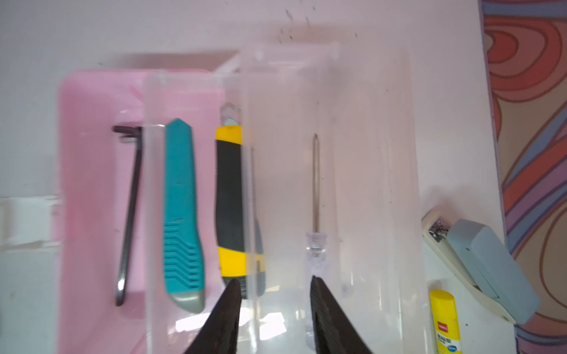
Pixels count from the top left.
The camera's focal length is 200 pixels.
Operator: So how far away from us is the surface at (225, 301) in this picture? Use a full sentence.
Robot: The surface at (225, 301) sits 77 mm from the camera.
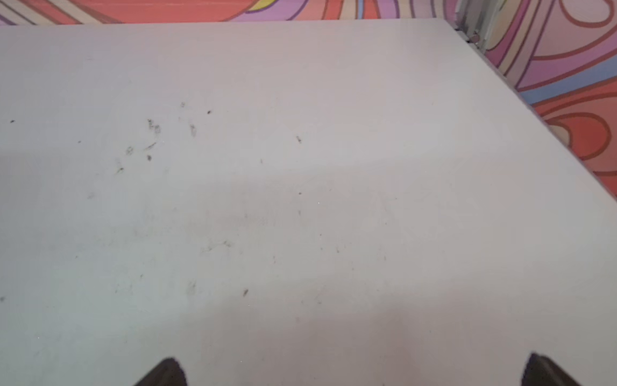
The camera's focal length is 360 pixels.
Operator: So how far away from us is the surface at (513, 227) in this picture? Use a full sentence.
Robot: The surface at (513, 227) sits 212 mm from the camera.
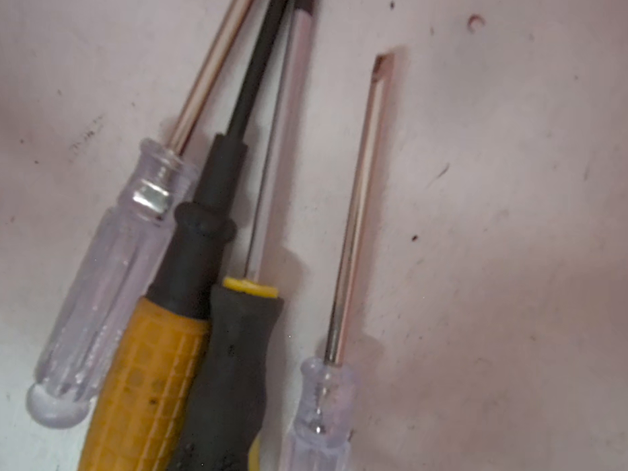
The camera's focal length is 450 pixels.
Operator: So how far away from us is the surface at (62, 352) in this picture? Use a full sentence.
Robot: The surface at (62, 352) sits 115 mm from the camera.
